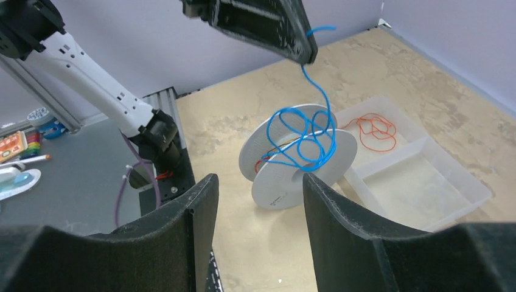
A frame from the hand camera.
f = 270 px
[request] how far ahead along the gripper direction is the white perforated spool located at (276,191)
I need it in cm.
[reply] 14.4cm
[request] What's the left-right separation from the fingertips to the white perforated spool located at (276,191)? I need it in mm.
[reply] 25mm to the right
